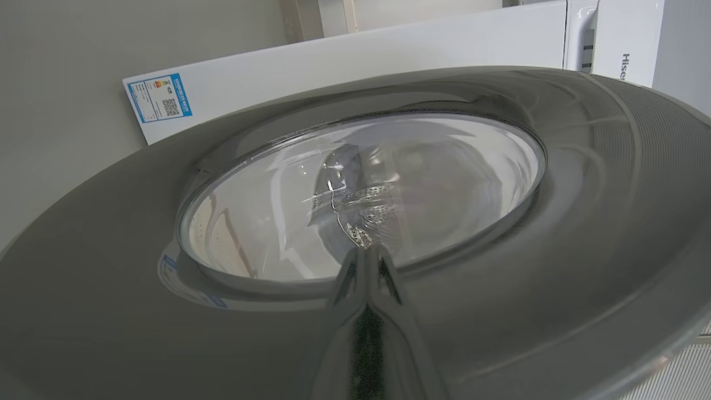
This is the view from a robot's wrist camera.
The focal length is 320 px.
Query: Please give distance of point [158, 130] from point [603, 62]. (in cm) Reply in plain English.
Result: The estimated distance from point [603, 62] to point [158, 130] is 67.1 cm.
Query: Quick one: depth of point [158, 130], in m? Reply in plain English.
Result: The camera is separated from point [158, 130] by 0.547 m.
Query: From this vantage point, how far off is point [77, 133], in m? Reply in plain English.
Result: The z-distance from the camera to point [77, 133] is 0.478 m.
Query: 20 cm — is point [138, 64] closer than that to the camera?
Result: No
